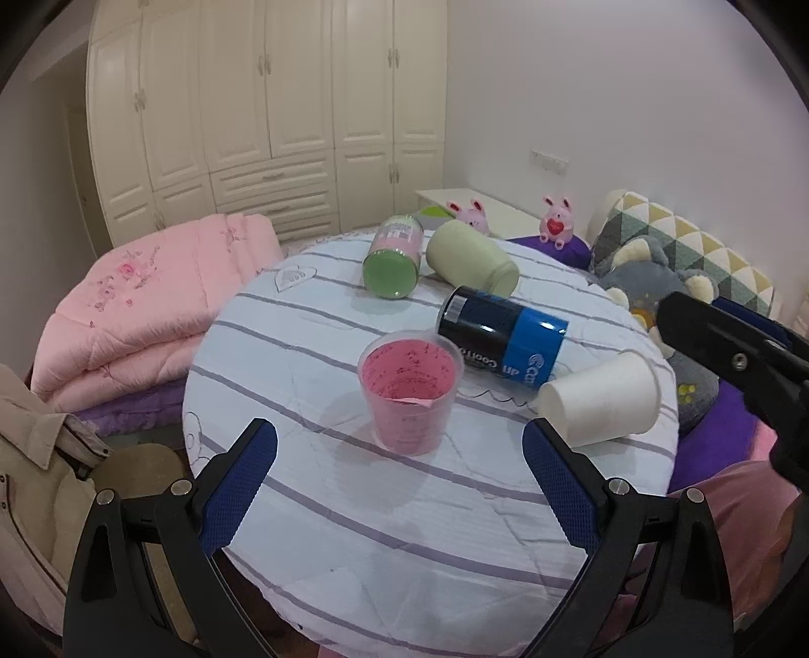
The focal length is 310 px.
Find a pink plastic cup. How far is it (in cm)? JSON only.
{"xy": [414, 366], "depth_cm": 23.0}
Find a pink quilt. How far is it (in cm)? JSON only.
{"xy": [130, 330], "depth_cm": 57.0}
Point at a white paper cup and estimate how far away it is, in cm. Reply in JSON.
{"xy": [608, 401], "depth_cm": 17.8}
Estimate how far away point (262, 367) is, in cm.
27.7
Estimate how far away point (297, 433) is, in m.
0.223
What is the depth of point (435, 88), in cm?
161.9
